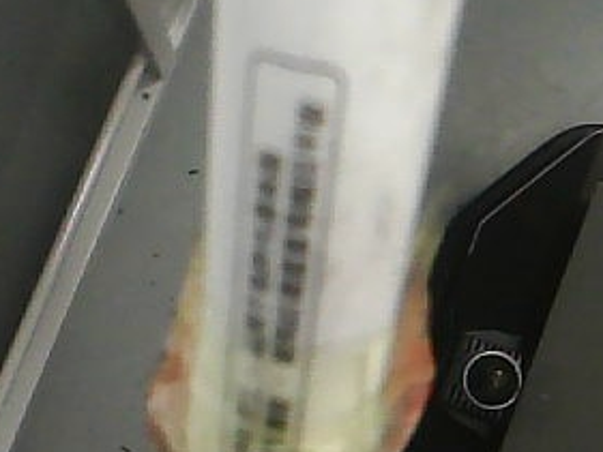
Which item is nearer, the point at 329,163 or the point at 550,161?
the point at 329,163

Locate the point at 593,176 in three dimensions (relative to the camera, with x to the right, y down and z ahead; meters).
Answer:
(0.259, -0.043, 0.959)

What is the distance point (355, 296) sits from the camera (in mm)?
72

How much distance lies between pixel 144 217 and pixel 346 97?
1053 millimetres

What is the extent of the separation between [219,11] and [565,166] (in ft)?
3.110

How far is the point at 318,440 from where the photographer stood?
0.079 m

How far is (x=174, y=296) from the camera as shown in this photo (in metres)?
1.094

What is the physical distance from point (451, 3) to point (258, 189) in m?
0.016

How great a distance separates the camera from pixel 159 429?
92 mm

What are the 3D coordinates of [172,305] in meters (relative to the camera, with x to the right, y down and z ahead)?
(-0.134, 0.083, 1.093)

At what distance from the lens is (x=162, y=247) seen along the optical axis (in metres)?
1.099

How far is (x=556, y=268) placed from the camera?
0.947m

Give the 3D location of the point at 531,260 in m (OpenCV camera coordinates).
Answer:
(0.206, 0.031, 0.958)

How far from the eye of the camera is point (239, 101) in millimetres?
66

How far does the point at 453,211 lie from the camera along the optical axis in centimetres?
110.9

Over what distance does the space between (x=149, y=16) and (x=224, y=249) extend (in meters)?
0.536

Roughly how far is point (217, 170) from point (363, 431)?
0.083 ft

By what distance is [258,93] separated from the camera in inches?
2.53
